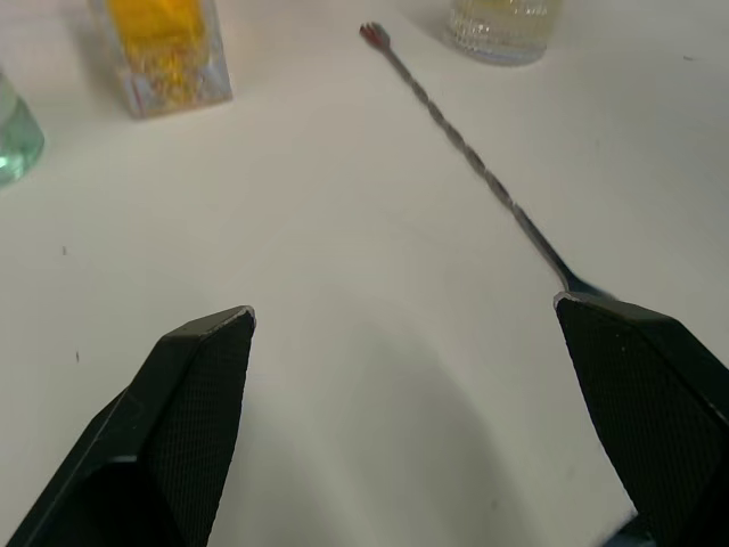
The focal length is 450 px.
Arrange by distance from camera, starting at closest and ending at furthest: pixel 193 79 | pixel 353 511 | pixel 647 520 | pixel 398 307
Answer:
pixel 647 520, pixel 353 511, pixel 398 307, pixel 193 79

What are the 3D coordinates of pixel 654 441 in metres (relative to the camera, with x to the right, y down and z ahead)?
(0.045, 0.026, 0.068)

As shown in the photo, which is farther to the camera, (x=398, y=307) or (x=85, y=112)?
(x=85, y=112)

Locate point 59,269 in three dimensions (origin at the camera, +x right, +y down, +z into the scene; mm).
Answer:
(-115, -1, 171)

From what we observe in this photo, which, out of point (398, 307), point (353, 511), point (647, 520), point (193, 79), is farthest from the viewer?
point (193, 79)

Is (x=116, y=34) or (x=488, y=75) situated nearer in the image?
(x=116, y=34)

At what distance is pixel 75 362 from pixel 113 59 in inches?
5.42

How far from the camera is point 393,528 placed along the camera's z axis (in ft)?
0.399

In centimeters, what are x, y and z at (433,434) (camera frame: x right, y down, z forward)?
(2.2, 4.9, 13.8)

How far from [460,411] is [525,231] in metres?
0.090

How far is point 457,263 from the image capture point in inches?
7.15

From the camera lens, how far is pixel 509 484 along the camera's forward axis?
128 millimetres

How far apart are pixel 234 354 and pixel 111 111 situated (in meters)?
0.208

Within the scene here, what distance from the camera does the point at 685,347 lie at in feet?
0.223

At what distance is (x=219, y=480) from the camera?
76 mm

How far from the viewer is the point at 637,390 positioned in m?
0.072

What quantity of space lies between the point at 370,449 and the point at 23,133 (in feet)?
0.682

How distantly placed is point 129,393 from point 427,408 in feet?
0.323

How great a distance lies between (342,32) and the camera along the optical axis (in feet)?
0.988

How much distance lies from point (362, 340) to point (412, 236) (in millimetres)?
55

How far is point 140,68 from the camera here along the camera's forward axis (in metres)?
0.210

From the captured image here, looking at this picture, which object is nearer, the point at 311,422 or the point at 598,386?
the point at 598,386

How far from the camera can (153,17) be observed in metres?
0.201
